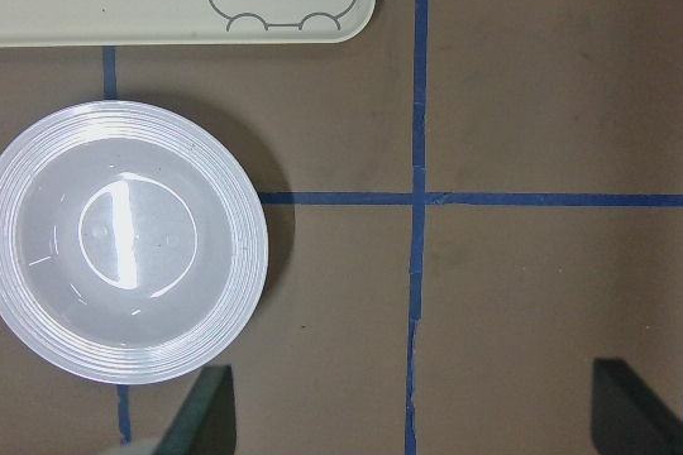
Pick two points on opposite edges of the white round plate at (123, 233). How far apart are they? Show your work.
Actual size ≈ 22.5 cm
Edges: (122, 101), (122, 383)
Size in pixels = 383 - 101 = 282 px
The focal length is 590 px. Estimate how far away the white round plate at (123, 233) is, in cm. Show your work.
Depth = focal length · actual size / size in pixels = 590 · 22.5 / 282 = 47.1 cm
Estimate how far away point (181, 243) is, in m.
0.474
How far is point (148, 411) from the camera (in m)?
0.503
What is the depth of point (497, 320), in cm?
49.1
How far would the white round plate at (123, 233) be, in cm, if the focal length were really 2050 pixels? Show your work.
Depth = focal length · actual size / size in pixels = 2050 · 22.5 / 282 = 163.6 cm
